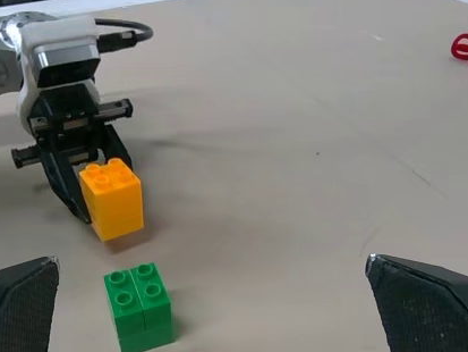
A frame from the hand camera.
(1) Which way sideways should the green cube at (152, 293) move so that it sits halfway across the photo horizontally?
Solution: right
(2) Is the green cube at (152, 293) narrow enough to fit between fingers with a 2.7 centimetres opening? (Y/N)
Solution: Y
(3) Using the green cube at (152, 293) as the anchor, which vertical direction in the image is the yellow-orange cube at (110, 185)? Answer up or down.
Solution: up
